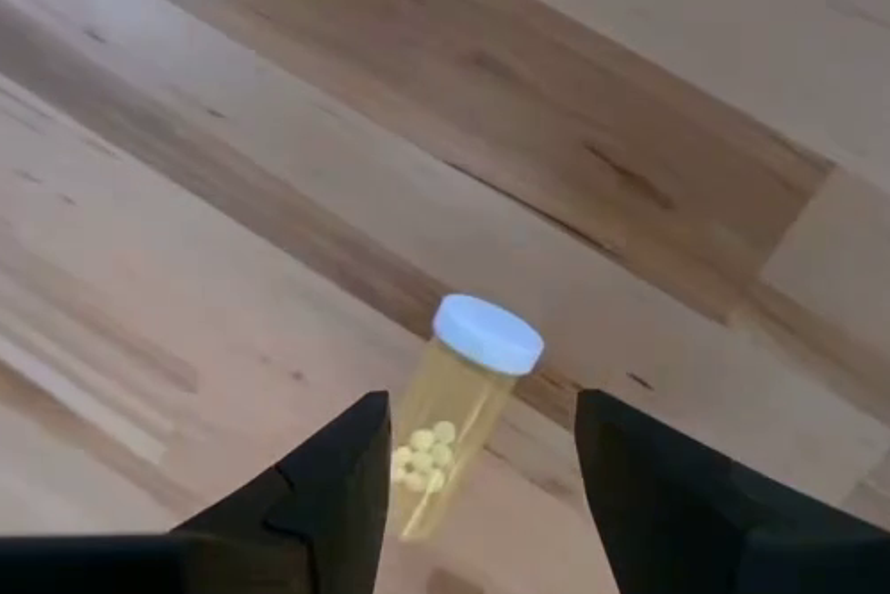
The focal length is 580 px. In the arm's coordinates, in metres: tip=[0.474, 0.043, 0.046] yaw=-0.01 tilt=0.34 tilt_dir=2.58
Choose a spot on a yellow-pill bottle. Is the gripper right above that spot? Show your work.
Yellow-pill bottle: pixel (484, 348)
Where the gripper would land: (522, 364)
Gap right in the image ~ -0.009 m
Gap up in the image ~ 0.004 m
Image right, in the arm's axes = (cos(yaw), sin(yaw)) = (cos(-0.01), sin(-0.01)) = (1.000, -0.010)
Image up, in the arm's axes = (-sin(yaw), cos(yaw)) = (0.010, 1.000)
Move = gap right * image right + gap up * image up = -0.009 * (1.000, -0.010) + 0.004 * (0.010, 1.000) = (-0.009, 0.004) m
Target = tip + move = (0.474, 0.043) + (-0.009, 0.004) = (0.465, 0.047) m
Length of the move = sqrt((-0.009)**2 + 0.004**2) = 0.010 m
Lined up (within 0.02 m)? 0.010 < 0.02, so yes
